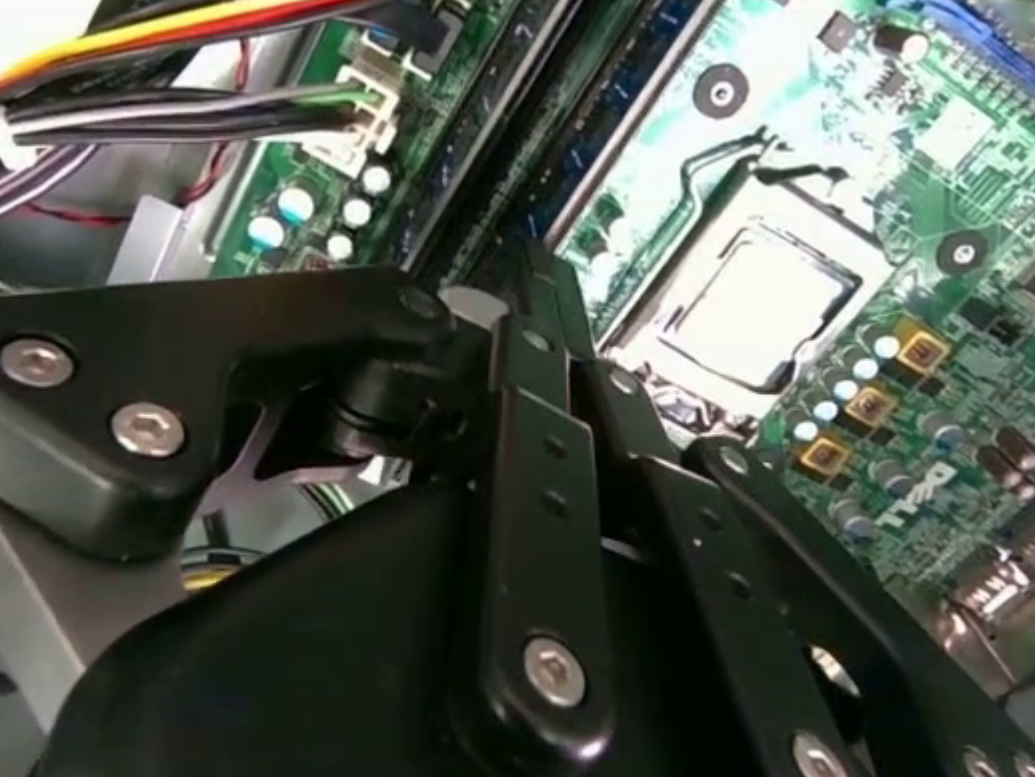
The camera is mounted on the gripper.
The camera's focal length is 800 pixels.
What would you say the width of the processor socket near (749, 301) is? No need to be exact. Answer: 5cm
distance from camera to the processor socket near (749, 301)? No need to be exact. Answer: 19cm
